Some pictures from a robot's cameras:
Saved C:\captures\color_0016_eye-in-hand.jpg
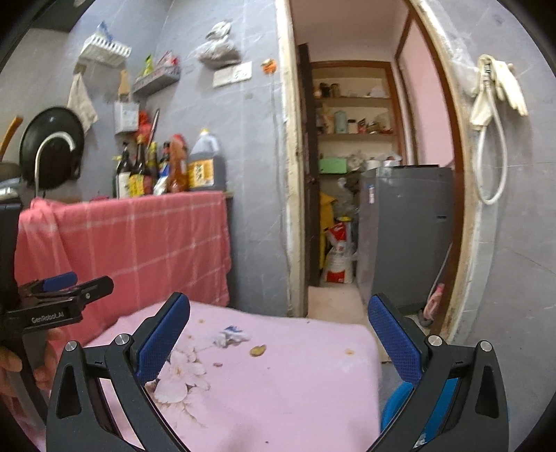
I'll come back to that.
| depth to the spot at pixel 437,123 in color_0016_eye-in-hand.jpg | 37.4 inches |
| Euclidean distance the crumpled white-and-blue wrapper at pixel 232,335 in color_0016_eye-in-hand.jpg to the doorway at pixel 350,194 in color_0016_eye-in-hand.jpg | 60.2 inches |
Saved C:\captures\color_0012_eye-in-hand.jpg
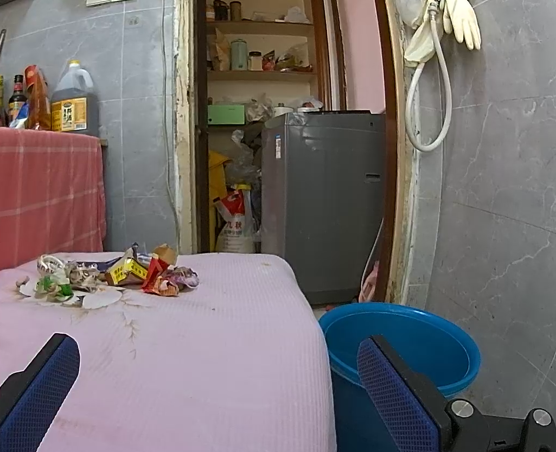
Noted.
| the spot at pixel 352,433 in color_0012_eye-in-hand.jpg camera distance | 15.3 inches |
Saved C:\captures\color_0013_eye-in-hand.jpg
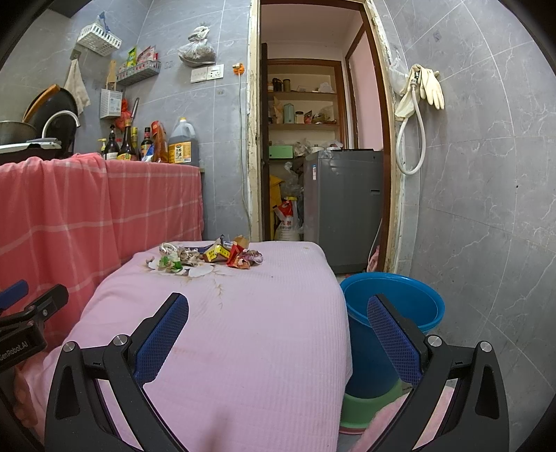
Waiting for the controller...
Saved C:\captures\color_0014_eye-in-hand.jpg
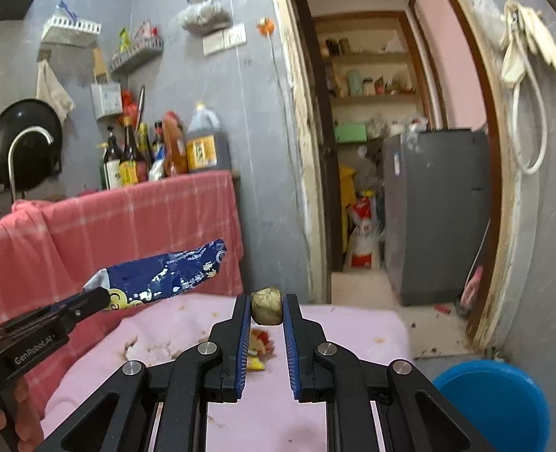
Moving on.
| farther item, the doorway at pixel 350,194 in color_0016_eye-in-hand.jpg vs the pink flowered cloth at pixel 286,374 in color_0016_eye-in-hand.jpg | the doorway |
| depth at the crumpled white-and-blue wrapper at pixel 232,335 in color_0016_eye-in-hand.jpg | 12.0 inches |
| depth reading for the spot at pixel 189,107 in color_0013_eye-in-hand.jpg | 34.1 inches |
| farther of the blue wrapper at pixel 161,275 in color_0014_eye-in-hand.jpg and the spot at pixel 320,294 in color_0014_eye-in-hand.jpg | the spot at pixel 320,294 in color_0014_eye-in-hand.jpg |
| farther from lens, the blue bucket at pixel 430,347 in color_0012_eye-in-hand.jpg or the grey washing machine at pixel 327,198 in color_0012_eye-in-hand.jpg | the grey washing machine |
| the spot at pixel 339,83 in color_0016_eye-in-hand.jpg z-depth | 67.6 inches |
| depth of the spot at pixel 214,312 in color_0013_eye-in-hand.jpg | 10.0 inches |
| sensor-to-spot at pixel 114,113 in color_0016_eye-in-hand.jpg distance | 25.8 inches |
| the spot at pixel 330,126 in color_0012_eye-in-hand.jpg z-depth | 52.5 inches |
